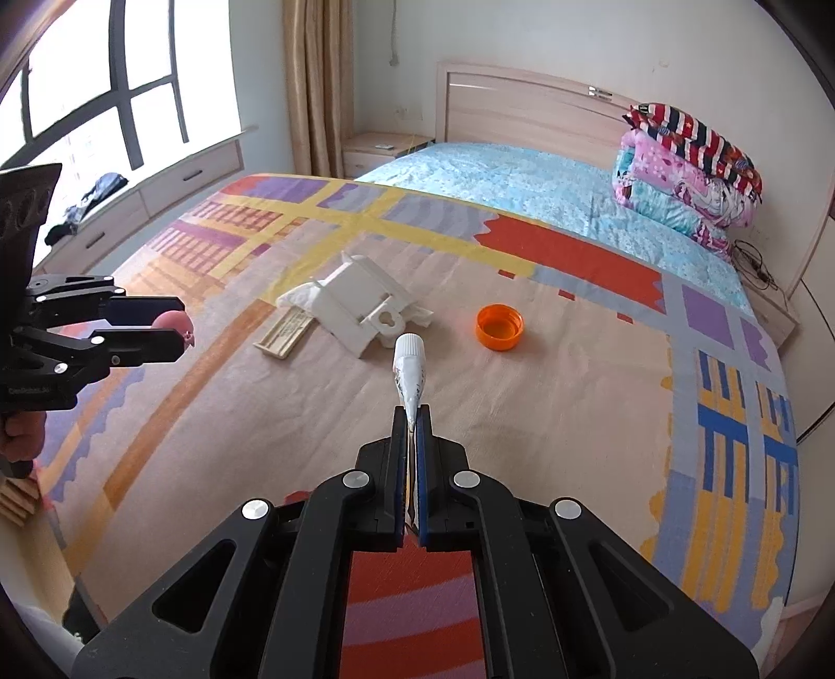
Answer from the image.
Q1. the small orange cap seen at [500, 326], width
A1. 3.0 cm.

